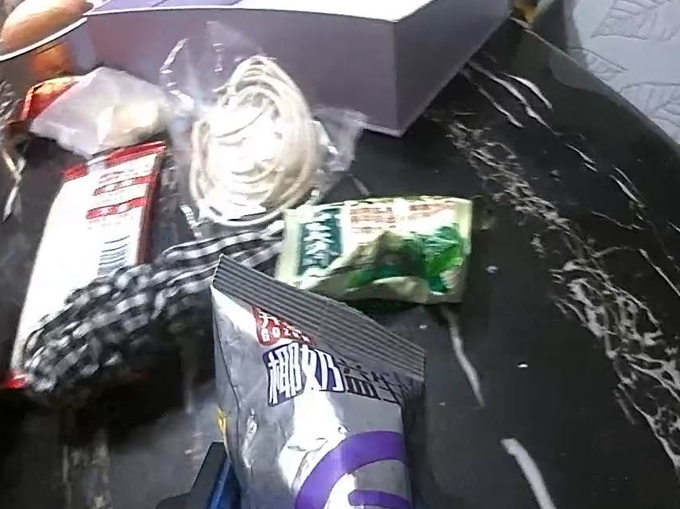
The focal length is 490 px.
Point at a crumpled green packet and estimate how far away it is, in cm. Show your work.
Position in the image: (381, 254)
Opposite edges: (282, 248), (470, 250)
Size in pixels = √((470 − 282)² + (250 − 248)²) = 188 px
True size ≈ 5.9 cm
Distance = focal length × true size ÷ size in pixels = 490 × 5.9 ÷ 188 = 15.4 cm
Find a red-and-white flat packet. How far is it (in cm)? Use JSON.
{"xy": [104, 230], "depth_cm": 18.7}
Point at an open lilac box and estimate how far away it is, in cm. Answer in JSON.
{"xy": [325, 16], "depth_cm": 17.8}
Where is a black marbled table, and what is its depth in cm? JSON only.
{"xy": [642, 293], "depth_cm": 15.1}
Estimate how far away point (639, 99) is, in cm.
38.6
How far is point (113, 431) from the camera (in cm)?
14.6
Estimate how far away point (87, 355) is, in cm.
13.4
